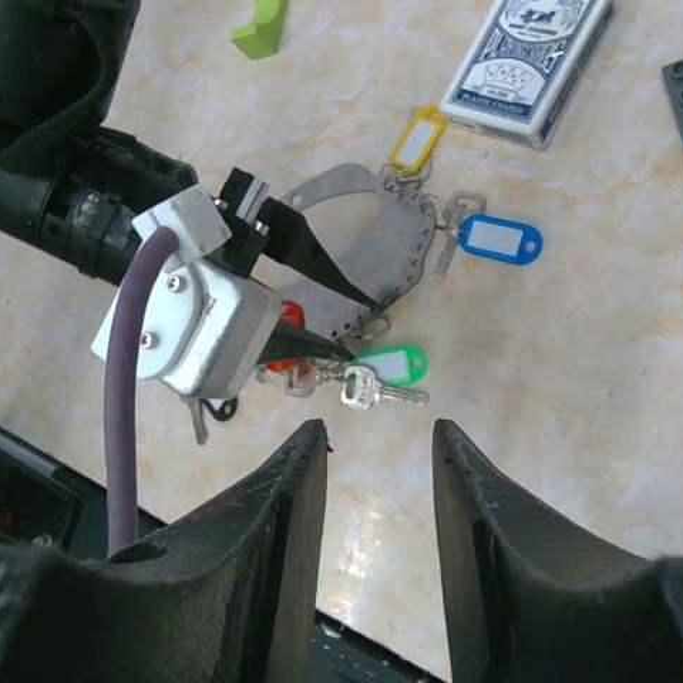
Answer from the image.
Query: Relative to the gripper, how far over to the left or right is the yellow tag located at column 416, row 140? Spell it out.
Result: seventeen millimetres to the right
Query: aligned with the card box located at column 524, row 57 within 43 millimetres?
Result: no
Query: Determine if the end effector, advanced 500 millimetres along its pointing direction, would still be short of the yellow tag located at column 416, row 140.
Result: no
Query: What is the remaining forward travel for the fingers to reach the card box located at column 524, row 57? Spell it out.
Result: two hundred fifty-five millimetres
